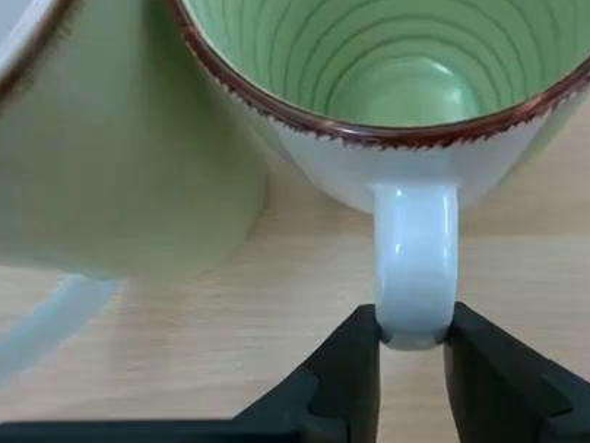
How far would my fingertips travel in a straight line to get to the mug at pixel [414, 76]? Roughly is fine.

3 inches

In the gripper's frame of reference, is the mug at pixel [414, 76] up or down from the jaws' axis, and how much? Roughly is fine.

2 inches up

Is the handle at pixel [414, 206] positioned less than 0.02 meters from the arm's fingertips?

No

